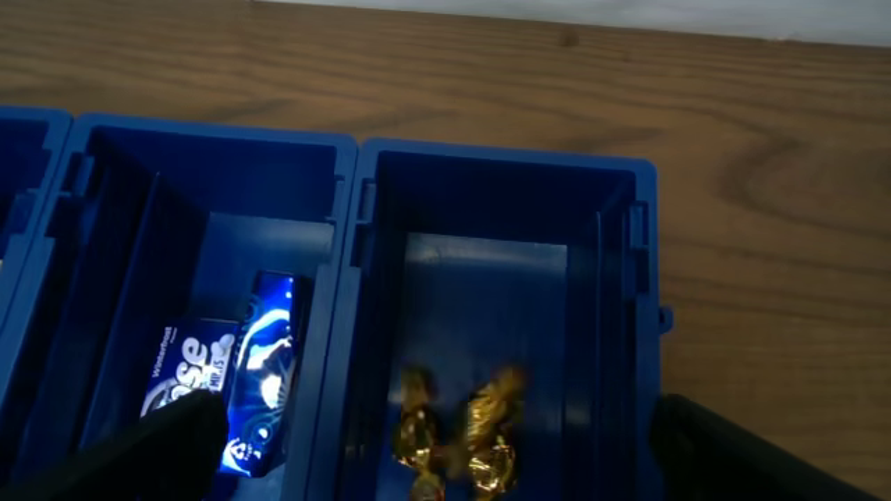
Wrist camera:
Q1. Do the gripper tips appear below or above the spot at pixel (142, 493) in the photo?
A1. The gripper tips appear above the spot at pixel (142, 493) in the photo.

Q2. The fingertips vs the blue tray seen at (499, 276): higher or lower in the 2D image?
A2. In the 2D image, the fingertips appear lower than the blue tray seen at (499, 276).

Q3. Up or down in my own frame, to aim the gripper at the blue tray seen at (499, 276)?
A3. It's down in the gripper's frame.

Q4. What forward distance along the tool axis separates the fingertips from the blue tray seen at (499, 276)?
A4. Close to 11.7 centimeters.

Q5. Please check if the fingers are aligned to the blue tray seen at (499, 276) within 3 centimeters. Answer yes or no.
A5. no

